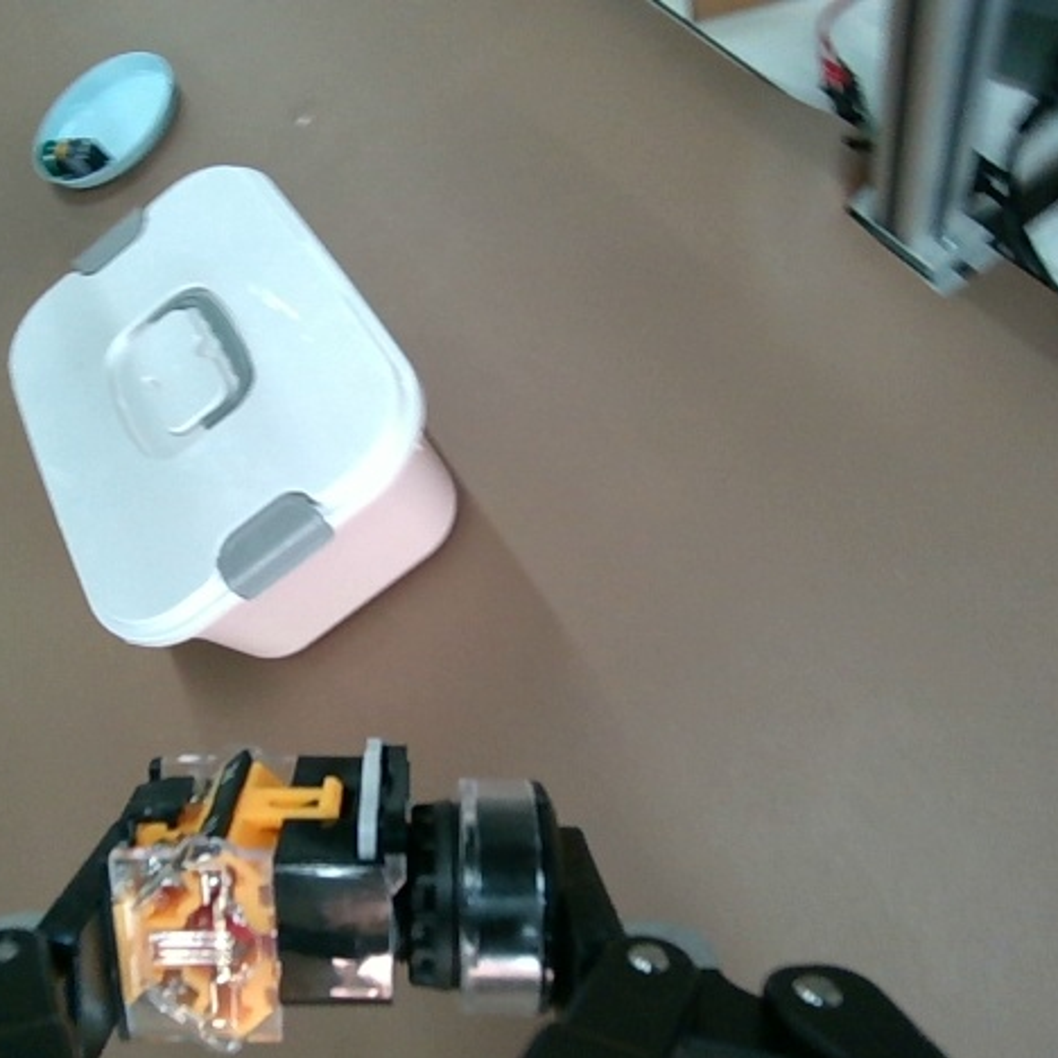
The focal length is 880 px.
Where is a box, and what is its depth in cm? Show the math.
Pixel: (243, 473)
Edge pixels: (66, 539), (375, 318)
Apparent size = √((375 − 66)² + (539 − 318)²) = 380 px
Physical size ≈ 23.9 cm
Depth = focal length × physical size ÷ apparent size = 880 × 23.9 ÷ 380 = 55.3 cm
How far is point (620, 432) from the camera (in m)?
0.602
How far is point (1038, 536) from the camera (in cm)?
47.8
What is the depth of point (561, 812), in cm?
52.1
